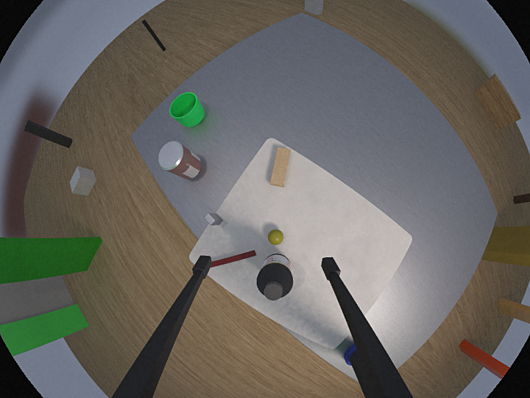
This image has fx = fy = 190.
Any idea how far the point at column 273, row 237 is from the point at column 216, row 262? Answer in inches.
6.5
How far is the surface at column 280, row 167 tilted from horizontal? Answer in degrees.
0
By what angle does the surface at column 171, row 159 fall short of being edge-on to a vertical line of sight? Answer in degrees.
90
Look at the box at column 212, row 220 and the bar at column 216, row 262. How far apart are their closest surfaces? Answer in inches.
3.4
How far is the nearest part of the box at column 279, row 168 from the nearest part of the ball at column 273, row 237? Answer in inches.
4.1
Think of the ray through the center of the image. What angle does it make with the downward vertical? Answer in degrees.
9
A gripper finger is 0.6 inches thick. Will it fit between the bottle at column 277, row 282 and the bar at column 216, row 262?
yes
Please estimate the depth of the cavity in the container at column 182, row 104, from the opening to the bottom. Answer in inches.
2.5
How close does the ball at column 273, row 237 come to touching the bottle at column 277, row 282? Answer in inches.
1.0
